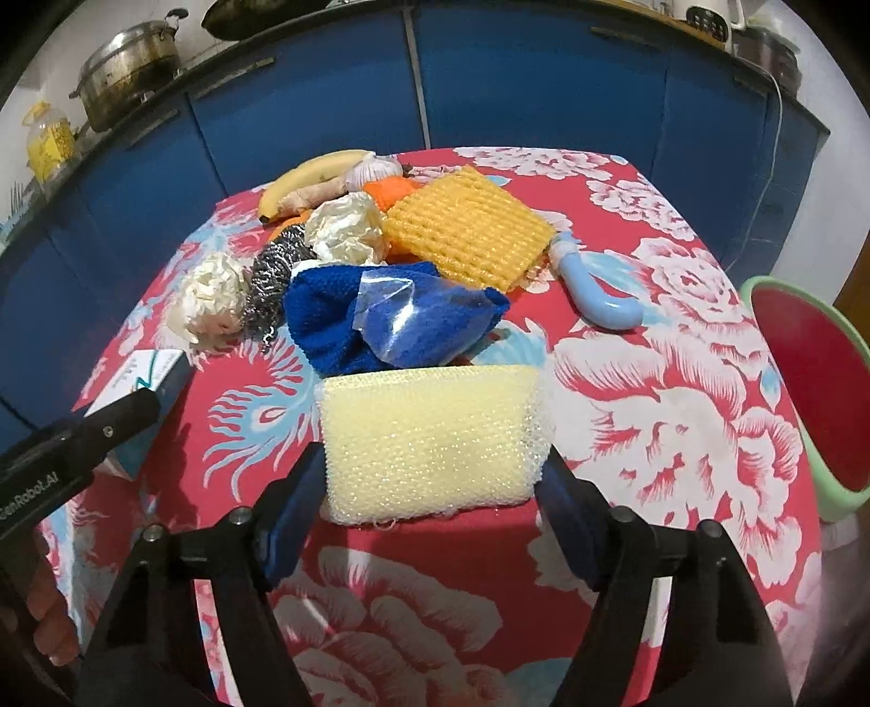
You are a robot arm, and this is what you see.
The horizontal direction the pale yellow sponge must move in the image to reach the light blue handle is right.
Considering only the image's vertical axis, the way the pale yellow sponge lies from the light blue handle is down.
